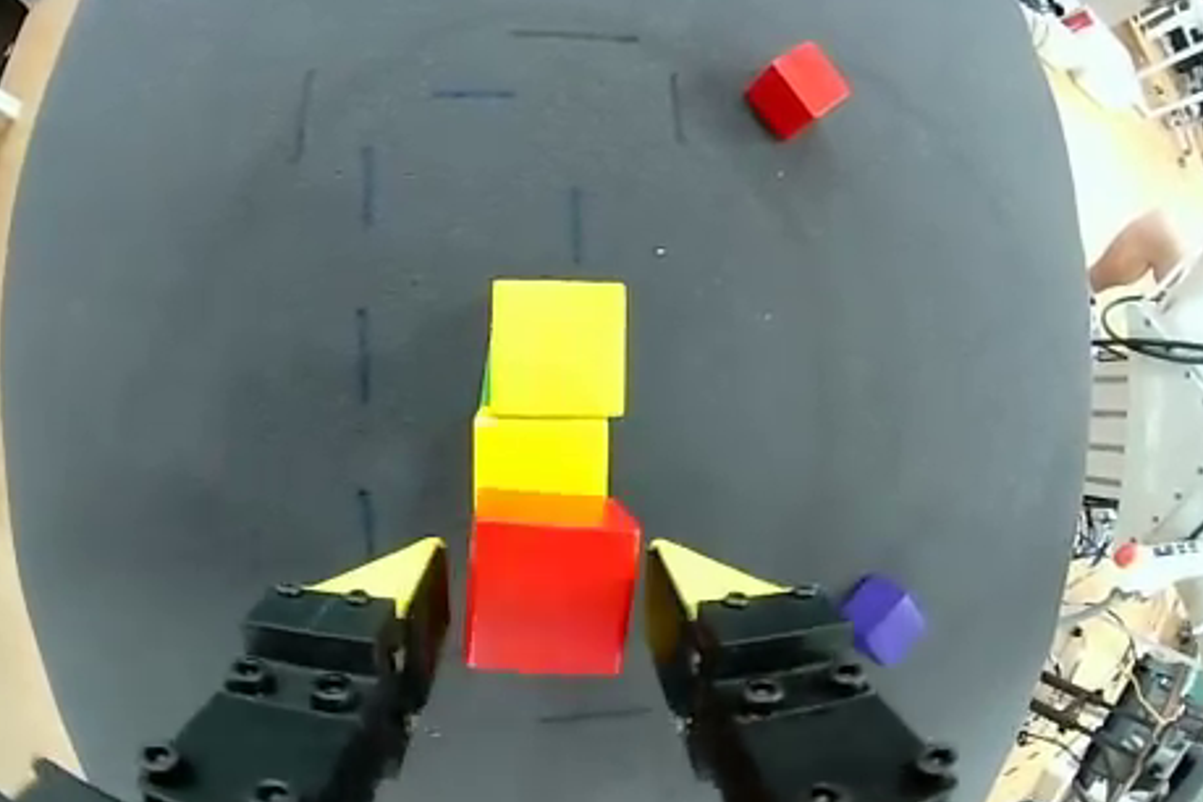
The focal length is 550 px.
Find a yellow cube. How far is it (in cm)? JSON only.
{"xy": [556, 328], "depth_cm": 12.3}
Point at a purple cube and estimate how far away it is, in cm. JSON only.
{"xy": [881, 614], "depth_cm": 19.2}
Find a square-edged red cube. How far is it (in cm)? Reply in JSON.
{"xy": [556, 562], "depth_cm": 9.4}
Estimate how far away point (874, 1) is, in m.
0.243
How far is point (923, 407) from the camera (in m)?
0.227
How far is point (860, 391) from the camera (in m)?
0.224
